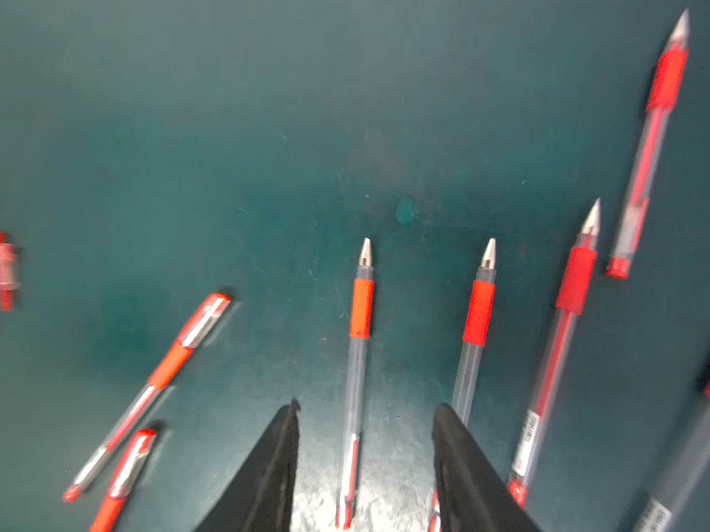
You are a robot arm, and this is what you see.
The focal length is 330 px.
From the end effector fingertips to the bare pens located at (361, 310) it is 9.1 cm.
